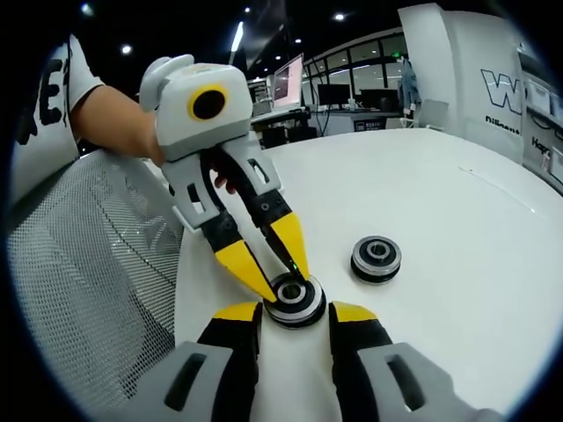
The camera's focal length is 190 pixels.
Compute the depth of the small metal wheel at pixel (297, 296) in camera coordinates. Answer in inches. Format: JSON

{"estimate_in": 4.7}

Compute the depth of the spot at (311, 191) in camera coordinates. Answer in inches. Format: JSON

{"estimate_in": 11.3}

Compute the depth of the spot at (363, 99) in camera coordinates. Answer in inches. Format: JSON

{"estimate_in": 84.0}

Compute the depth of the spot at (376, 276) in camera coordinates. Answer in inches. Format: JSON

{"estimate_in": 5.0}

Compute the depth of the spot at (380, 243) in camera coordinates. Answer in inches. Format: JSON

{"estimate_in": 5.6}

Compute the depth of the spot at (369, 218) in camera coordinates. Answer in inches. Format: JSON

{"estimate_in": 8.2}

